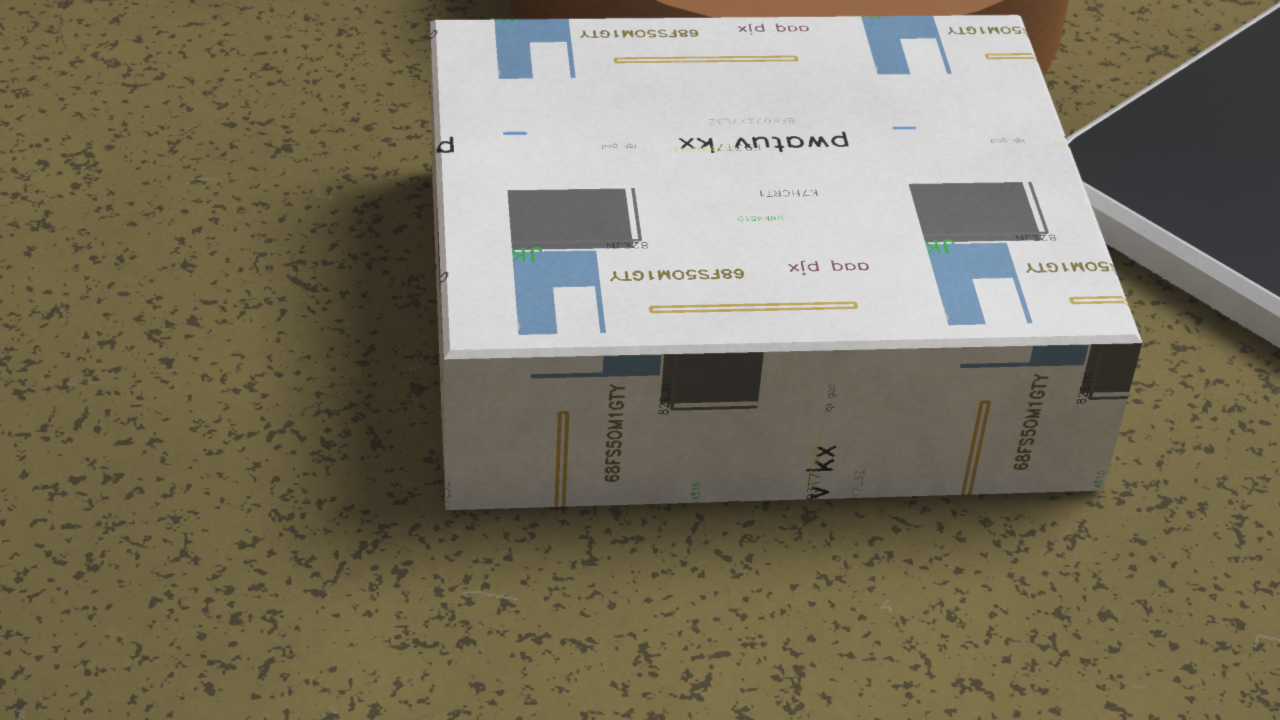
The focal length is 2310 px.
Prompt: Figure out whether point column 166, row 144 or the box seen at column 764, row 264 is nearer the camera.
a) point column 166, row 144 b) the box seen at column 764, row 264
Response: b

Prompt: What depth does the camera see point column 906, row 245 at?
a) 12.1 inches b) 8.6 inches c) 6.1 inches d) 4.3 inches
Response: a

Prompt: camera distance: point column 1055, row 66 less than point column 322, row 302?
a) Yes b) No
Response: b

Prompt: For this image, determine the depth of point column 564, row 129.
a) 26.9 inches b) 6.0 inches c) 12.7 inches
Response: c

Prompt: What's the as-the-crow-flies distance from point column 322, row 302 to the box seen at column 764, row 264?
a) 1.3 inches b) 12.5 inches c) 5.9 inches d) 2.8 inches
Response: d

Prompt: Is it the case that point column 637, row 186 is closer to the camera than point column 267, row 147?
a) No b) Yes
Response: b

